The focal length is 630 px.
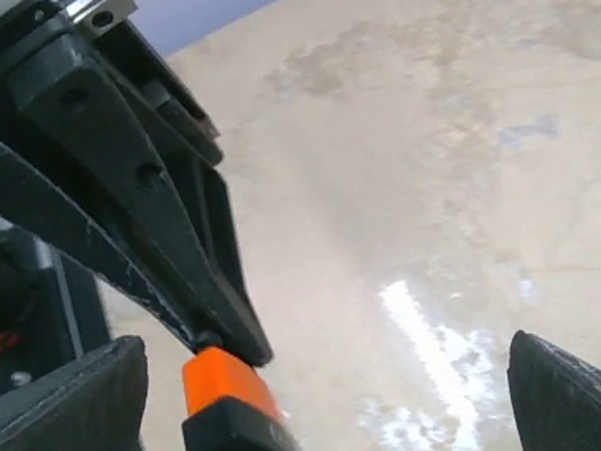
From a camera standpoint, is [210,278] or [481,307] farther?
[481,307]

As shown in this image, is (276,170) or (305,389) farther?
(276,170)

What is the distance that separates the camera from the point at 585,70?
0.61 metres

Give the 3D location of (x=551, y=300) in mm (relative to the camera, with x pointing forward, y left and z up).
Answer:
(491, -203, -61)

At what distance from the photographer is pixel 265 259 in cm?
58.7

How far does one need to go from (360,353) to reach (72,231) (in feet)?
1.17

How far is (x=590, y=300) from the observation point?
19.01 inches

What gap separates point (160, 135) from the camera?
211 mm

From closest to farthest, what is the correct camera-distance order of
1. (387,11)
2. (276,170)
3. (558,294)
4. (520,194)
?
(558,294)
(520,194)
(276,170)
(387,11)

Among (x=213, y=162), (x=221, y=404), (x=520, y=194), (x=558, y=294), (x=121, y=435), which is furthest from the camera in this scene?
(x=520, y=194)

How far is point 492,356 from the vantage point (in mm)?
479

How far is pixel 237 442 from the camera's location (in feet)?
0.50

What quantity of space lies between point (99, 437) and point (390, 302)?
427 mm

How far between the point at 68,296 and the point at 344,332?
28.6cm

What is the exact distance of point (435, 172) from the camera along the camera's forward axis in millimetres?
589

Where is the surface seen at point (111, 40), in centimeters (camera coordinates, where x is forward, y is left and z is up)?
(19.5, 5.7, 5.5)

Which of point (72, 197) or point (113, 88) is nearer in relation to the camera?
point (113, 88)

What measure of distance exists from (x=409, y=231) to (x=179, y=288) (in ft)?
1.25

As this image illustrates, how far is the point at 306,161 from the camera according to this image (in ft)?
2.09

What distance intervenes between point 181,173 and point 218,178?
0.02 meters

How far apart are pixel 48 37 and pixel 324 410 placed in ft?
1.28

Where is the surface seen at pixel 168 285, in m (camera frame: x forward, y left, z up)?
(0.209, 0.044, -0.020)

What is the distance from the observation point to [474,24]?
0.68 metres
